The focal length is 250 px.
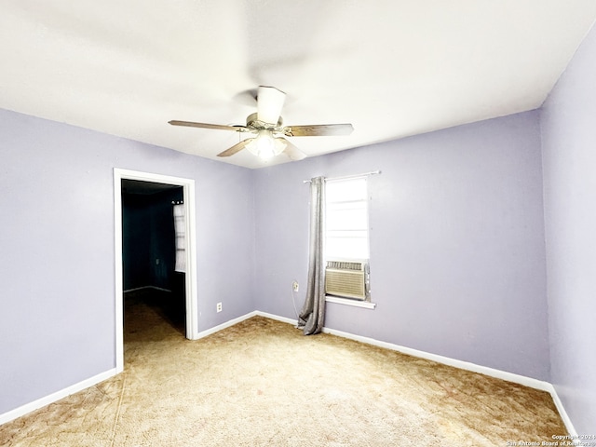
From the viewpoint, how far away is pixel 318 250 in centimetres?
337

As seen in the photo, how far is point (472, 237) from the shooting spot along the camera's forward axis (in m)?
2.43

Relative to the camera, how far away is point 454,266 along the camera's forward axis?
252cm

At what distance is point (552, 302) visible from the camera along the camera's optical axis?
6.52ft

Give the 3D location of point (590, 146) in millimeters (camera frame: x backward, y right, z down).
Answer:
(-1313, 1536, -403)

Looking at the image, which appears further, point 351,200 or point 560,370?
point 351,200

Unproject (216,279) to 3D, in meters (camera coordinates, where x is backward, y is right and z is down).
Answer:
(-3.54, -1.15, 0.80)

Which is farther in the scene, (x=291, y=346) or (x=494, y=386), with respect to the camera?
(x=291, y=346)

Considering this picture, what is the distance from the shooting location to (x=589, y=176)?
4.39 ft

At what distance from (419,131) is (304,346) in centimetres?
275

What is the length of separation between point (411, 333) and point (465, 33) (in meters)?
2.68

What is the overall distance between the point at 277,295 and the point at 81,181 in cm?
274

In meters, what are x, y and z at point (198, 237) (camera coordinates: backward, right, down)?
(-3.34, -1.32, 0.18)

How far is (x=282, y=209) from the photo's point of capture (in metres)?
3.82

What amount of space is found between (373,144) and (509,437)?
2783 millimetres

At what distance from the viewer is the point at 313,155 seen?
3.49 metres

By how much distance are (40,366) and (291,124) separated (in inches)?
116

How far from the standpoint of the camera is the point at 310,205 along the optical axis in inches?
138

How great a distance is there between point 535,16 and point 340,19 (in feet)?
3.05

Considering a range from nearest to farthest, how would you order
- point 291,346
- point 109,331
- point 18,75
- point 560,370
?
1. point 18,75
2. point 560,370
3. point 109,331
4. point 291,346

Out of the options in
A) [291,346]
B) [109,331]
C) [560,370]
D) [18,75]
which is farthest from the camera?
[291,346]

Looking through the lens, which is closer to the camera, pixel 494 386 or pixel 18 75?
pixel 18 75

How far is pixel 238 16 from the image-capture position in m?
1.16
